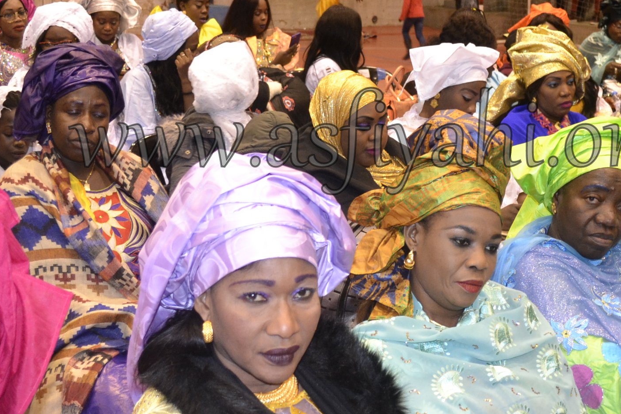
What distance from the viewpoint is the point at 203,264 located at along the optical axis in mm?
2095

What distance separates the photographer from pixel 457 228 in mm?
2709

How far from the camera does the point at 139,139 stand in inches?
192

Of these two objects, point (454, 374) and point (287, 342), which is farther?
point (454, 374)

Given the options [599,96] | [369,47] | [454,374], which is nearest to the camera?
[454,374]

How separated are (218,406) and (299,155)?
261 cm

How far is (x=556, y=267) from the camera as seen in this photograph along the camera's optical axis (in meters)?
3.09

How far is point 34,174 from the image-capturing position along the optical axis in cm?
331

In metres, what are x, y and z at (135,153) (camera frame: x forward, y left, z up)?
(4.51, 0.71, 0.22)

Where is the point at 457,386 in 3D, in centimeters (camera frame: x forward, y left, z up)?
(259, -34, -42)

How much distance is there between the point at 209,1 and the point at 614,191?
491 cm

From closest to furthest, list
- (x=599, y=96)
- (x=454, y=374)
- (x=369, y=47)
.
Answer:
(x=454, y=374) < (x=599, y=96) < (x=369, y=47)

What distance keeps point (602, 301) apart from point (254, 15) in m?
4.51

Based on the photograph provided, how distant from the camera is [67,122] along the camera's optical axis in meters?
3.49

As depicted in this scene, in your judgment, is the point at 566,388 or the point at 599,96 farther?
the point at 599,96

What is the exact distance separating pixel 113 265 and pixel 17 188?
36 cm

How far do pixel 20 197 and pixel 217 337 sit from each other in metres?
1.32

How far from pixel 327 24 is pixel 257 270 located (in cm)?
392

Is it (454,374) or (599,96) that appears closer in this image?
(454,374)

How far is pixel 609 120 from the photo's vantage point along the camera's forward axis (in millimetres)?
3226

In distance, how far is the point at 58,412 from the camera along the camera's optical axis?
8.98ft

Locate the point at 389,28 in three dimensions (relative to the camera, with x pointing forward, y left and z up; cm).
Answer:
(1771, -128, 288)

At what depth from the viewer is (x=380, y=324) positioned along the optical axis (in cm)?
263
